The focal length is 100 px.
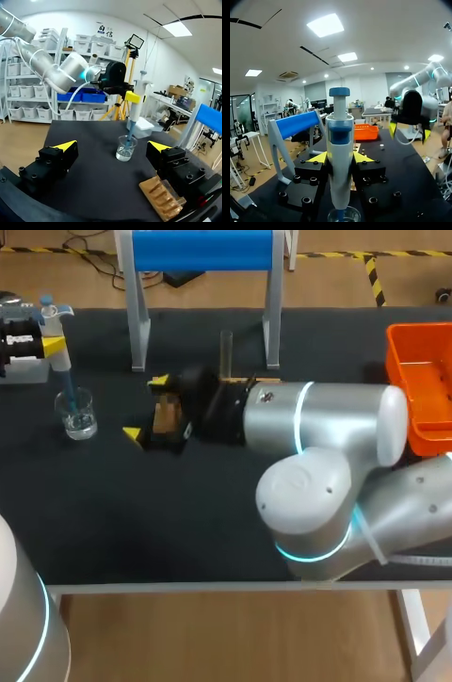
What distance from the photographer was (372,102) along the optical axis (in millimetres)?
5324

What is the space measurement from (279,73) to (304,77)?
4.663 ft

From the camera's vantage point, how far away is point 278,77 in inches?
147.68

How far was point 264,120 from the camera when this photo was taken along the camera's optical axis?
356.9cm

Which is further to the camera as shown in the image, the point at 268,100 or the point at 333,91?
the point at 268,100

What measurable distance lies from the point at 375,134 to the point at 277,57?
3051 millimetres

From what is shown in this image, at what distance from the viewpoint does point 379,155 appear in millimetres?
468

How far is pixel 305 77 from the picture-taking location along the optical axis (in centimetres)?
443.2

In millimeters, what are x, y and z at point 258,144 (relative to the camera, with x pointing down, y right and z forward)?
(1172, -3061, 2497)

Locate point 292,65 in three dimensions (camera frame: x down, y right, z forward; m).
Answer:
(-1.666, -1.759, 2.993)

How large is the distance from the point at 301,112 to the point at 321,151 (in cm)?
261.8

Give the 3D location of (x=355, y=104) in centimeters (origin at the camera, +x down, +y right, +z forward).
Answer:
(-30.8, 66.7, 446.9)

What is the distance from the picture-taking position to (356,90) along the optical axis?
545.6cm

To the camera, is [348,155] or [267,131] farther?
[267,131]

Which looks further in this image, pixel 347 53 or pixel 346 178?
pixel 347 53

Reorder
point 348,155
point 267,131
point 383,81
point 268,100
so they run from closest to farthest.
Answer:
1. point 348,155
2. point 267,131
3. point 268,100
4. point 383,81

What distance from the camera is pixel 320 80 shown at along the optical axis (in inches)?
223.82

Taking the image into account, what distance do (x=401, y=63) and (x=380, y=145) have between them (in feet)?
14.278

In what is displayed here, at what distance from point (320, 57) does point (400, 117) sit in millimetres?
3291

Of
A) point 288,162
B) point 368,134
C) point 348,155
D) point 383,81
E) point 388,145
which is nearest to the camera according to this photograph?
point 348,155

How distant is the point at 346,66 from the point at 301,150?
3.596 m

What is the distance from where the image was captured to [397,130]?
2.588 feet

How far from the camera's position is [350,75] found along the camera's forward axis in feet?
17.856
